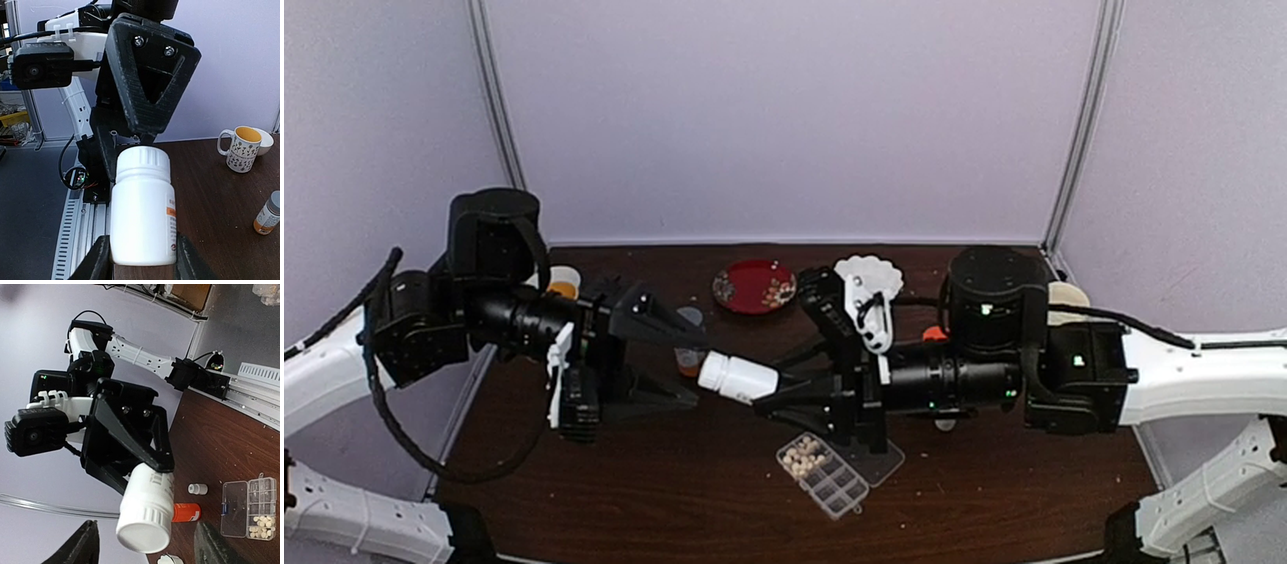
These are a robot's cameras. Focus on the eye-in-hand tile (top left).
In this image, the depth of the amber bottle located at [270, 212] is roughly 13.1 inches.
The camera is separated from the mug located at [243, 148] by 19.7 inches.
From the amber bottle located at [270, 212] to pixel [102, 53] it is 16.5 inches.
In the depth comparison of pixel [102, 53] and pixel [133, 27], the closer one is pixel [133, 27].
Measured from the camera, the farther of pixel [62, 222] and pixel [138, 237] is pixel [62, 222].
